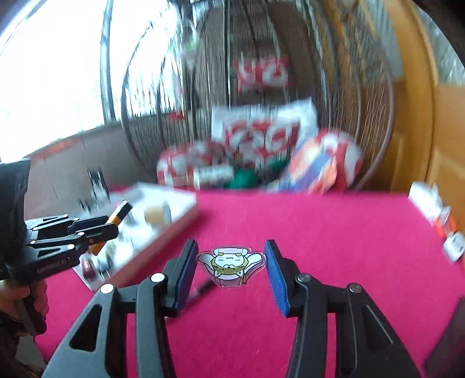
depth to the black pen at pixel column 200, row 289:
23.2 cm
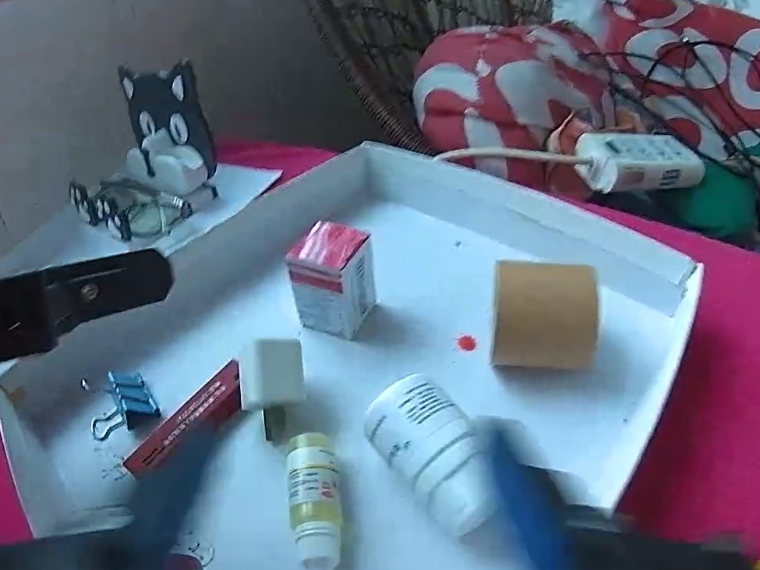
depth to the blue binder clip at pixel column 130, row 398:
22.6 cm
